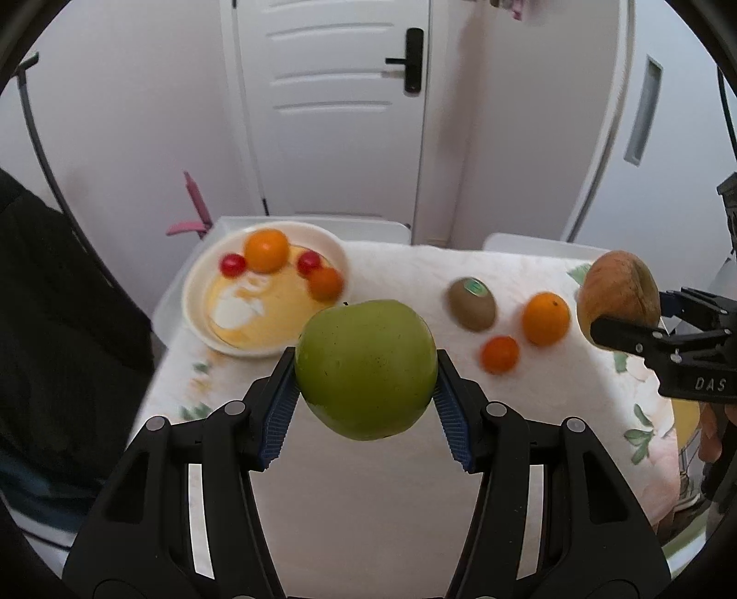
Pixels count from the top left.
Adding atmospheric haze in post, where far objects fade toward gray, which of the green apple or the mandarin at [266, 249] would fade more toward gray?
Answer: The mandarin
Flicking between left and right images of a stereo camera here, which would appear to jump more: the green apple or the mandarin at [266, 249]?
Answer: The green apple
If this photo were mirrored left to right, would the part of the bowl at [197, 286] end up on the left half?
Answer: No
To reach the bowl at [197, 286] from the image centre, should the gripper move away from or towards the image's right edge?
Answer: Away from
